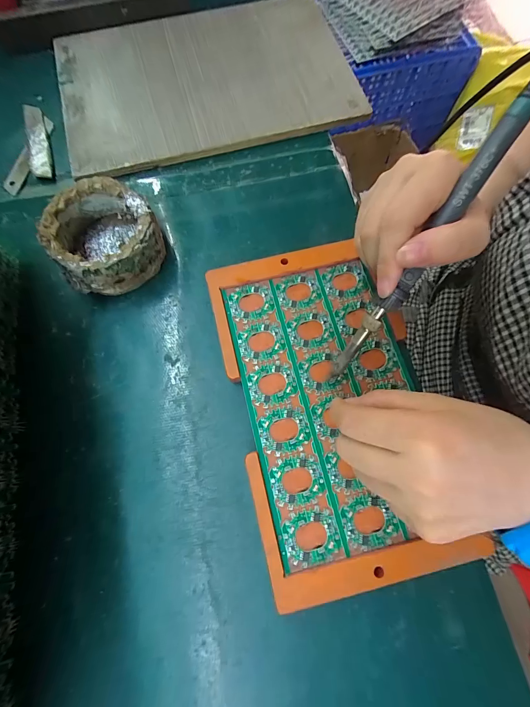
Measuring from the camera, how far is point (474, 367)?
0.294m

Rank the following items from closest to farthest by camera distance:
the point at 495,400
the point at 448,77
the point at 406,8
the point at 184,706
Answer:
the point at 184,706 → the point at 495,400 → the point at 406,8 → the point at 448,77

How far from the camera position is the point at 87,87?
12.34 inches

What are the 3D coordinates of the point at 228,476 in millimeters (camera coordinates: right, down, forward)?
(-26, 88, 222)

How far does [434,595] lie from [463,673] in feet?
0.130

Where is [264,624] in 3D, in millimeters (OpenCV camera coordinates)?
(0, 171, 195)

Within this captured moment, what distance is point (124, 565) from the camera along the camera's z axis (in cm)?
20.7

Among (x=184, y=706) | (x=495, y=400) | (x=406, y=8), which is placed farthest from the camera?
(x=406, y=8)

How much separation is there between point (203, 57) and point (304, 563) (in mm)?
472

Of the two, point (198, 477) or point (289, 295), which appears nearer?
point (198, 477)

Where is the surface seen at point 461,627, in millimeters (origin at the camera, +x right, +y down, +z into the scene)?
(122, 170, 193)

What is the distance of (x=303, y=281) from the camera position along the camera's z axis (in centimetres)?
25.5

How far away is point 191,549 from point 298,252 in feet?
0.765

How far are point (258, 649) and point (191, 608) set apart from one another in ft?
0.157

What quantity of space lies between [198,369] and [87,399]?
0.087 meters

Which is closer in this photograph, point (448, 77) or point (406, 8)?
point (406, 8)

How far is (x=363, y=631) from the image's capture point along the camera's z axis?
0.643 ft

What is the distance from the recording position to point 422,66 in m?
0.833

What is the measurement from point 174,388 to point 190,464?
5.8cm

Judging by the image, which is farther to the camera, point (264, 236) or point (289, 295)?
point (264, 236)

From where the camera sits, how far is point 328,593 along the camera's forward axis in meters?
0.187

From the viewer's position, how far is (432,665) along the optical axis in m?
0.187

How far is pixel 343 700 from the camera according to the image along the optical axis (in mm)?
184
